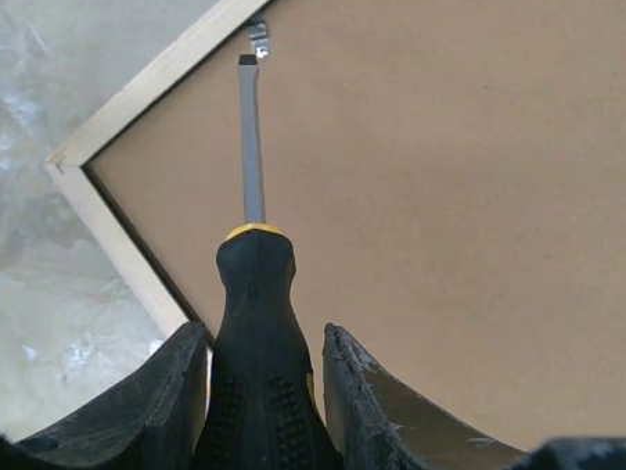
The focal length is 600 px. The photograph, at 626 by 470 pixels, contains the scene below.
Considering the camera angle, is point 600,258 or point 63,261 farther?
point 63,261

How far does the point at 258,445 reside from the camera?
108 mm

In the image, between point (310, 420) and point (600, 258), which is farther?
point (600, 258)

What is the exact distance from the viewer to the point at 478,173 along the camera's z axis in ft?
0.871

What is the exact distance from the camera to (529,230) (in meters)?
0.264

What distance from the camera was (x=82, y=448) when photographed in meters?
0.070

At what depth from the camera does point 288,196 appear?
0.280 metres

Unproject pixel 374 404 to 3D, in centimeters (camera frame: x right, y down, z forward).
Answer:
(0.9, 2.6, 9.3)

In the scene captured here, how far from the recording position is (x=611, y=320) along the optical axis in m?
0.262

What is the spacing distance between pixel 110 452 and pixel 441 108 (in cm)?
22.9

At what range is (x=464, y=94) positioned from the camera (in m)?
0.264

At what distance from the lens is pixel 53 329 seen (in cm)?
31.8

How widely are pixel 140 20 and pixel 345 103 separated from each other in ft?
0.376

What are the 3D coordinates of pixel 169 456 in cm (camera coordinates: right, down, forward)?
(-2.1, 3.3, 8.7)

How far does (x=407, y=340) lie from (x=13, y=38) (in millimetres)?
256

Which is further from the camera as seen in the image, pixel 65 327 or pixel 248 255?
pixel 65 327

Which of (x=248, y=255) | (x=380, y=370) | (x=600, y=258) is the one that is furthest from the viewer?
(x=600, y=258)

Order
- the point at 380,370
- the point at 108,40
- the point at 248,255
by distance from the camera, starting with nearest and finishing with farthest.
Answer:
1. the point at 380,370
2. the point at 248,255
3. the point at 108,40

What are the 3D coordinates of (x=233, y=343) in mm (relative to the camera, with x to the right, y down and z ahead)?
(-17, 23, 126)

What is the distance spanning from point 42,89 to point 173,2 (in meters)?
0.085

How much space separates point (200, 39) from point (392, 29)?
0.087m

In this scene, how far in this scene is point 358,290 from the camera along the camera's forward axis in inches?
10.96

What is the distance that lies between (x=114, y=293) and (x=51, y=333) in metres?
0.045
